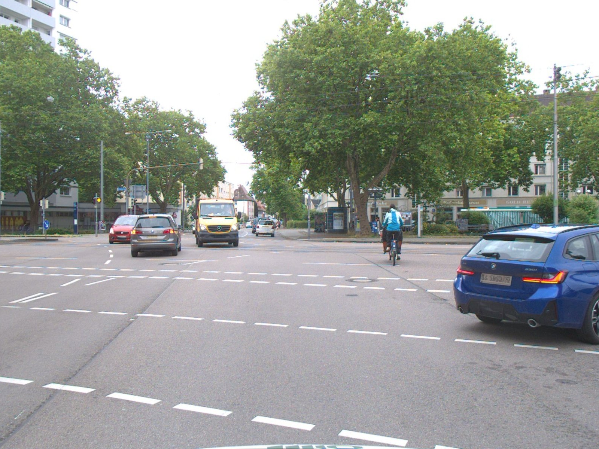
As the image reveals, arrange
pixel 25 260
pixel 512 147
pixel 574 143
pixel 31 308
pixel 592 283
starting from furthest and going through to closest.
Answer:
pixel 574 143 → pixel 512 147 → pixel 25 260 → pixel 31 308 → pixel 592 283

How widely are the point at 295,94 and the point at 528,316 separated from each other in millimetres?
39775

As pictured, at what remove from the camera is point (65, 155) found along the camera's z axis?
62.6 metres

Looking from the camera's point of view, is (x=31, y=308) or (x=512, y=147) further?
(x=512, y=147)

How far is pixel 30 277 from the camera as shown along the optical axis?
16.3 m

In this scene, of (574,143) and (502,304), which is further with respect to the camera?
(574,143)

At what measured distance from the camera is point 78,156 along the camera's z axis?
204 feet

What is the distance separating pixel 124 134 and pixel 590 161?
5089 centimetres

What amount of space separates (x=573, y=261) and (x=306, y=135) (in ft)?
124

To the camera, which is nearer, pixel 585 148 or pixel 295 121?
pixel 295 121

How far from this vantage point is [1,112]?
56.2 m

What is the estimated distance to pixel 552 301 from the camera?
734 centimetres

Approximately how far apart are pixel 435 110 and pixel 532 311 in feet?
124

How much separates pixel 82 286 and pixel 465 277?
926 cm

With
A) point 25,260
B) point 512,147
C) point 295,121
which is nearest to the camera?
point 25,260

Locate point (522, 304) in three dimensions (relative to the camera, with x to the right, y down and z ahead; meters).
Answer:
(2.72, 0.93, 7.44)

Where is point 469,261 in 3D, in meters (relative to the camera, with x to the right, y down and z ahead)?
(2.28, 0.48, 8.18)

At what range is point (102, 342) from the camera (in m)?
7.52

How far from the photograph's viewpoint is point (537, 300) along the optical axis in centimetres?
737

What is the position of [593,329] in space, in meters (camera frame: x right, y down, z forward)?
(3.64, 1.24, 7.61)

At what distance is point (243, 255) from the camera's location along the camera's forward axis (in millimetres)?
23062

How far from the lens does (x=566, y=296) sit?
7.37m

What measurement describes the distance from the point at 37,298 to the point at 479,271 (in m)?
8.57
